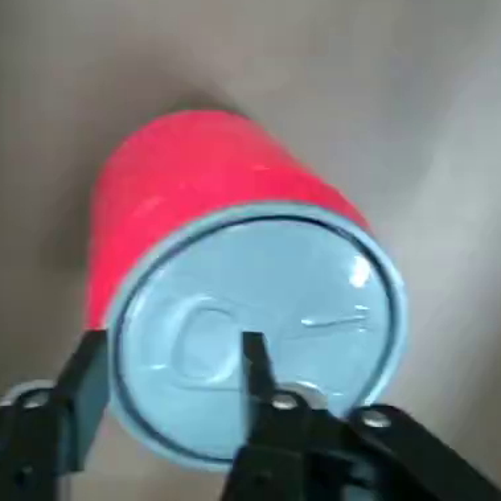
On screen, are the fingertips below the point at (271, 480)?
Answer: no
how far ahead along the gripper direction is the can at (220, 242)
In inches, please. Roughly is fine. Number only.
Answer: 4
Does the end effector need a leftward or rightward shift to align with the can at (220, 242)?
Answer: right
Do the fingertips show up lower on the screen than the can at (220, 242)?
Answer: yes
